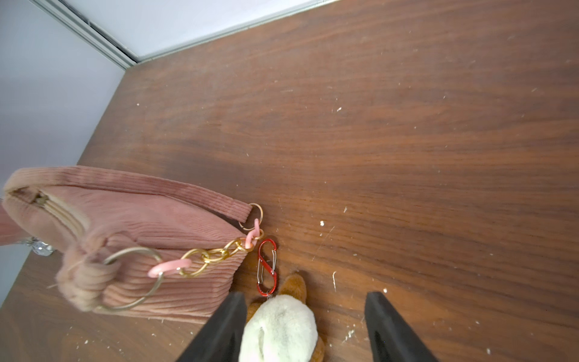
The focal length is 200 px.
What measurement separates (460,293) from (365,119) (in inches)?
6.91

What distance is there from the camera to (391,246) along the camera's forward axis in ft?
0.579

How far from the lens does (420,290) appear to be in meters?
0.156

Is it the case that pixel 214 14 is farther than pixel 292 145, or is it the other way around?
pixel 214 14

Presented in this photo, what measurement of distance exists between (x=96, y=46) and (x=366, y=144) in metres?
0.780

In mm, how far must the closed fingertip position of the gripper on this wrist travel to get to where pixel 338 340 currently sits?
105

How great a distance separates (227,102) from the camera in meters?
0.371

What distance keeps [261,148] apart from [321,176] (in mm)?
107

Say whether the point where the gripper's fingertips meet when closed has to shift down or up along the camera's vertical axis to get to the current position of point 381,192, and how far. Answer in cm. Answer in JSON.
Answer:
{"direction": "up", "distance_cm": 4.2}

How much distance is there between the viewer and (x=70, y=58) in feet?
1.734

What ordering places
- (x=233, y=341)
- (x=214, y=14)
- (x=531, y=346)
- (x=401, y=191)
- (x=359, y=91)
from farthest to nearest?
(x=214, y=14), (x=359, y=91), (x=401, y=191), (x=531, y=346), (x=233, y=341)

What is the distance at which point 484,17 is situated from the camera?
0.734 ft

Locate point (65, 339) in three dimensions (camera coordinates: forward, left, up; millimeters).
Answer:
(302, 348, -219)

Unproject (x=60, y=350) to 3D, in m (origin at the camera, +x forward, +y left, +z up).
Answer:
(0.298, 0.350, -0.229)

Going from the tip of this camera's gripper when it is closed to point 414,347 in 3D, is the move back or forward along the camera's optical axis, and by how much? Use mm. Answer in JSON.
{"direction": "back", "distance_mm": 39}

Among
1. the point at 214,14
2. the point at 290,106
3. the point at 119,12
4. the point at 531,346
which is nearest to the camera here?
the point at 531,346

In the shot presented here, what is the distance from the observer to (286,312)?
0.513 ft

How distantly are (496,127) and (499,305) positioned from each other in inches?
5.35

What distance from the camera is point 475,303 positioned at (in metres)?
0.140

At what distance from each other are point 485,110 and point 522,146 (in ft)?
0.139

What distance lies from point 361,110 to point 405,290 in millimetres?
184

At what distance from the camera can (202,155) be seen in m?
0.344

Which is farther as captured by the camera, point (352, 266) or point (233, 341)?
point (352, 266)

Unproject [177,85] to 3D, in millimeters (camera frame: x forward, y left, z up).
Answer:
(469, 281, 211)

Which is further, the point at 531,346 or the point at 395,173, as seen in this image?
the point at 395,173

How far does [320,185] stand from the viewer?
0.757 feet

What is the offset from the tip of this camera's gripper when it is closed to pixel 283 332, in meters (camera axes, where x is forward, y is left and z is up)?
(0.054, 0.012, -0.053)
